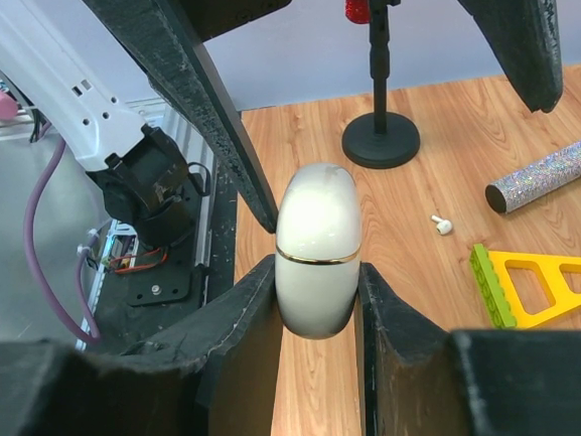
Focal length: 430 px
how far away is the point at (129, 38) from the camera in this shot

Maybe 10.5 cm.

Estimate the camera's range to the point at (420, 186).

Depth: 54.4 cm.

What's the camera depth reading for the point at (533, 83)?

12.2 cm.

From the viewpoint of this shot, is the charging case at (317, 242) under 14 cm away?

yes

the depth at the point at (148, 2)?

The depth is 10.2 cm.

closer one? the point at (158, 430) / the point at (83, 287)

The point at (158, 430) is nearer the lens.

what is distance between the point at (420, 186) and the charging case at (317, 242)

I'd say 47.3 cm.

distance from camera to the point at (546, 158)?

About 48.8 cm.

